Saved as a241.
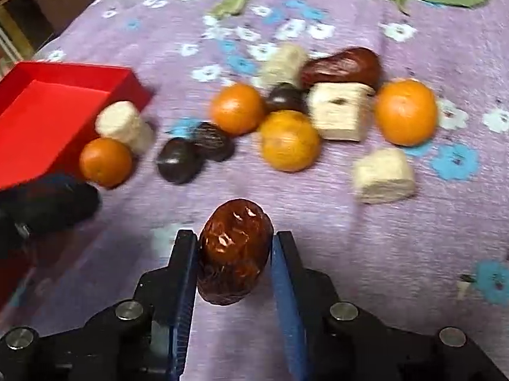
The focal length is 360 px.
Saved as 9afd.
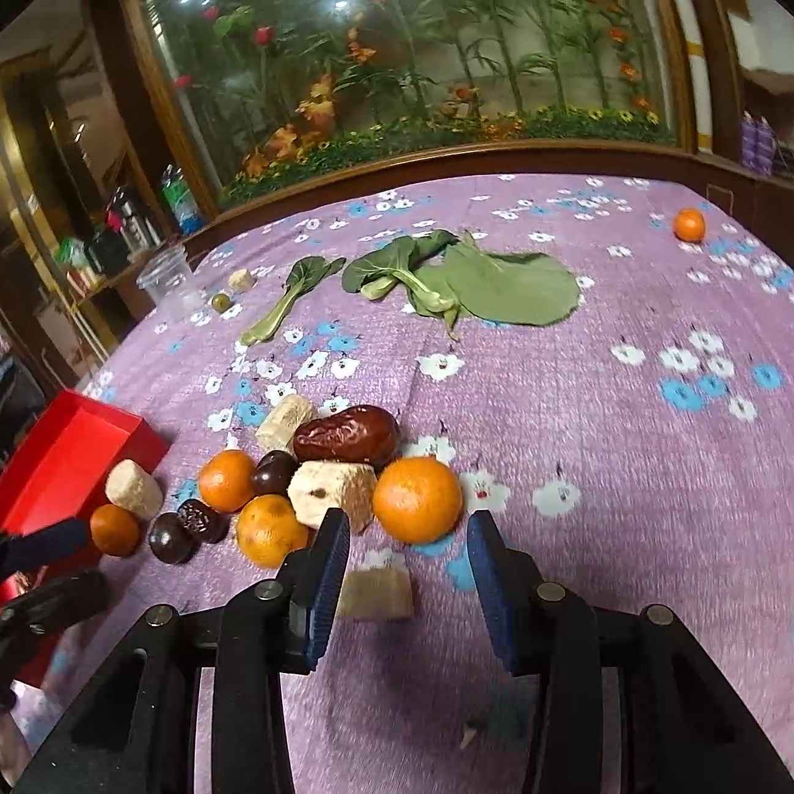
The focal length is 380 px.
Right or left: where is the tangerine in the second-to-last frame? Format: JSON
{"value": "right"}
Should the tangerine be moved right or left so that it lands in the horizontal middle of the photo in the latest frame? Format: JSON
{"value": "right"}
